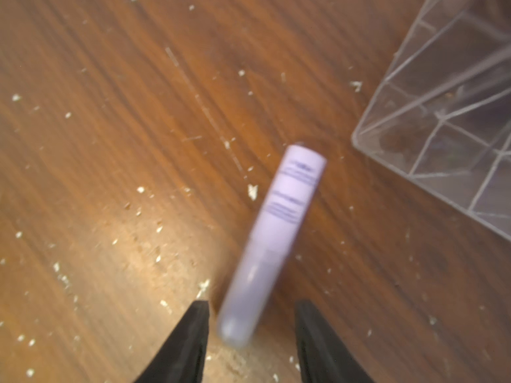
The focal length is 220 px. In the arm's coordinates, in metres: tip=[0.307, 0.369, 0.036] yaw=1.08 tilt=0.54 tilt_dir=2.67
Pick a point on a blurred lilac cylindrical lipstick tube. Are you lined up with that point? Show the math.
Blurred lilac cylindrical lipstick tube: pixel (285, 220)
Going straight down, the gripper lands at: (242, 302)
Gap right in the image ≈ 0.020 m
Gap up in the image ≈ 0.036 m
Image right, in the arm's axes = (cos(yaw), sin(yaw)) = (cos(1.08), sin(1.08)) = (0.471, 0.882)
Image up, in the arm's axes = (-sin(yaw), cos(yaw)) = (-0.882, 0.471)
Move = gap right × image right + gap up × image up = 0.020 × (0.471, 0.882) + 0.036 × (-0.882, 0.471) = (-0.022, 0.035) m
Goal = tip + move = (0.307, 0.369) + (-0.022, 0.035) = (0.285, 0.404) m
Length of the move = √((-0.022)² + 0.035²) = 0.041 m
Lined up (within 0.02 m)? 0.041 ≥ 0.02, so no
